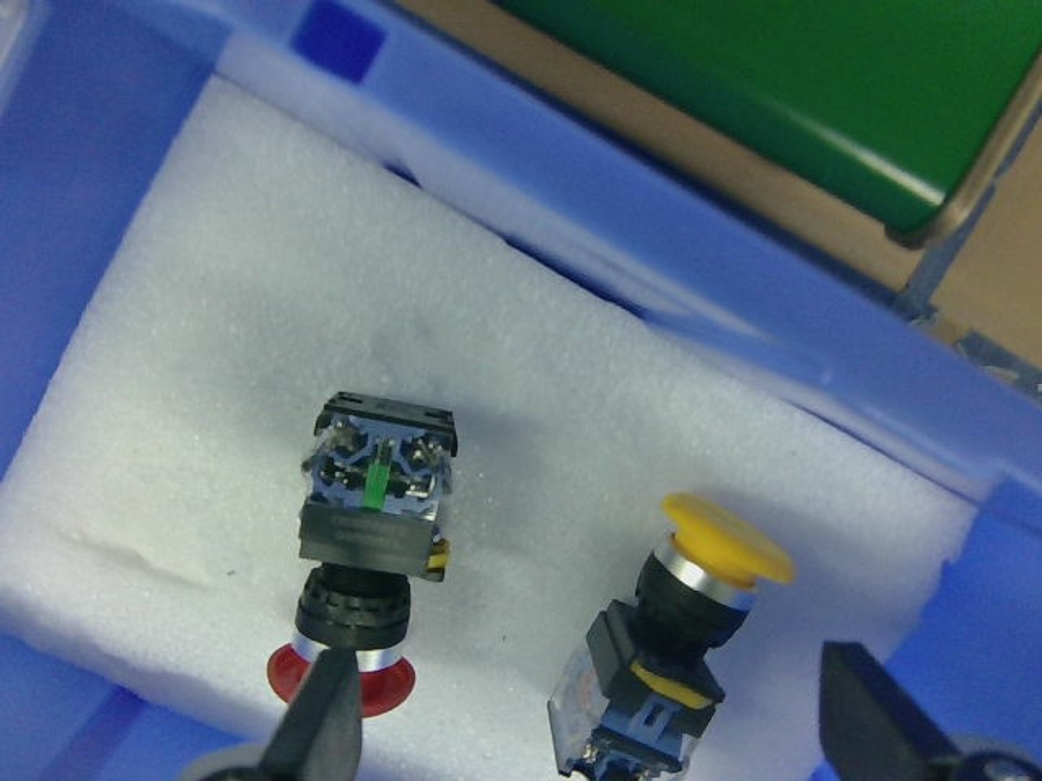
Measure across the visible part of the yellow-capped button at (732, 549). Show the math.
Physical span: about 4.0 cm
Edge pixels: (662, 507), (786, 582)
Span in pixels = sqrt((786 - 662)^2 + (582 - 507)^2) = 145 px
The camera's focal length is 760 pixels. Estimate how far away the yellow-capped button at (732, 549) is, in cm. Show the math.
Distance = focal length * physical span / span in pixels = 760 * 4.0 / 145 = 21.0 cm
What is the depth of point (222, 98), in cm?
20.7
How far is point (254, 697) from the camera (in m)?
0.24
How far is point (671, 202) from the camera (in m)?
0.13
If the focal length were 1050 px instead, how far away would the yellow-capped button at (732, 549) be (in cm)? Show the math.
Distance = focal length * physical span / span in pixels = 1050 * 4.0 / 145 = 29.0 cm
